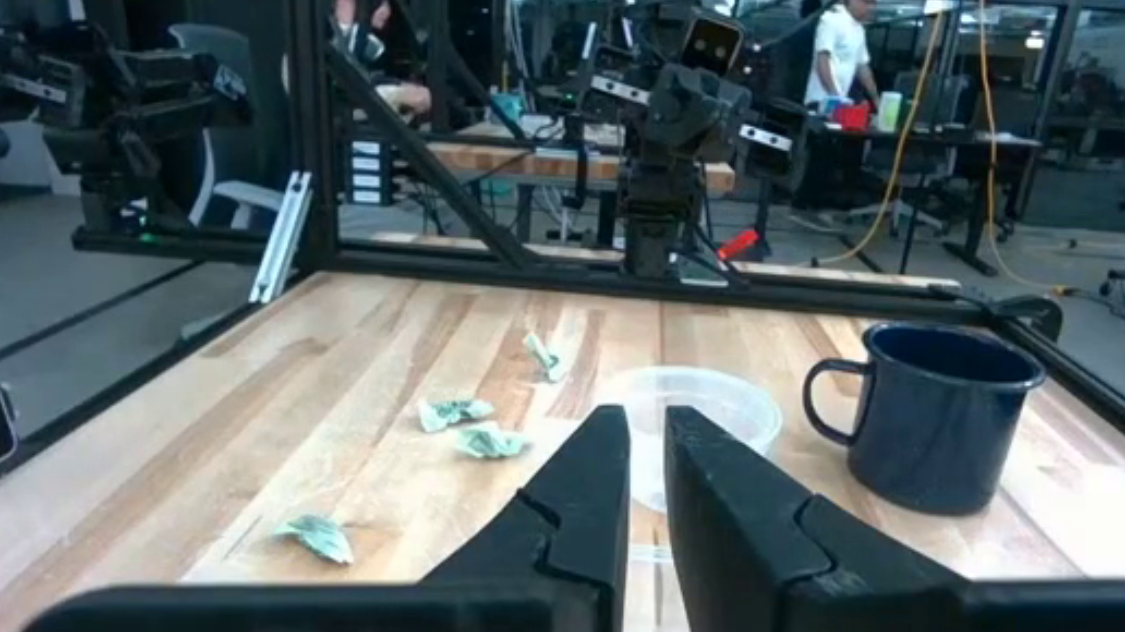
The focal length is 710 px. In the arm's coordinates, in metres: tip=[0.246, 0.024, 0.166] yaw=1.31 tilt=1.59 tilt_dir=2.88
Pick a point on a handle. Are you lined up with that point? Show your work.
Handle: at (847, 367)
Where the gripper would land if lowered straight down: below the picture
Offset right in the picture ~ 0.154 m
Offset up in the picture ~ 0.322 m
Picture right, in the arm's axes = (cos(yaw), sin(yaw)) = (cos(1.31), sin(1.31)) = (0.258, 0.966)
Picture up, in the arm's axes = (-sin(yaw), cos(yaw)) = (-0.966, 0.258)
Move = offset right * picture right + offset up * picture up = 0.154 * (0.258, 0.966) + 0.322 * (-0.966, 0.258) = (-0.271, 0.232) m
New position = tip + move = (0.246, 0.024) + (-0.271, 0.232) = (-0.025, 0.256) m
Length of the move = sqrt((-0.271)**2 + 0.232**2) = 0.357 m
Lined up (within 0.02 m)? 0.357 >= 0.02, so no
